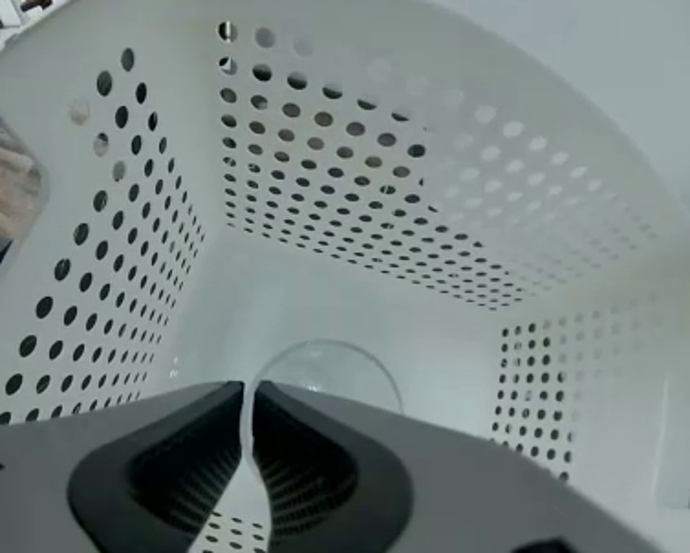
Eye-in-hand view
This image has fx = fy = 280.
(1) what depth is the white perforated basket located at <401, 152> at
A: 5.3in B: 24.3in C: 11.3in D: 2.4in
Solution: A
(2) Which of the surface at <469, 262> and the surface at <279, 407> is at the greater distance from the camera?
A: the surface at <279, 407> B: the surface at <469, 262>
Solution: B
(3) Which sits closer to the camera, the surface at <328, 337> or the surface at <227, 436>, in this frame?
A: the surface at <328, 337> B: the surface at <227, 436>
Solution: B
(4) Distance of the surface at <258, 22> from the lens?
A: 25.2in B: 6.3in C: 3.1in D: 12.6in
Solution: C
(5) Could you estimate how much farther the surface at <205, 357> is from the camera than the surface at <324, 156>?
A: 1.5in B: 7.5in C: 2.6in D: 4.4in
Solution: C
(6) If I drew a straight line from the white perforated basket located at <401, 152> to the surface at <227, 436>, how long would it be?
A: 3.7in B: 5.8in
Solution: B
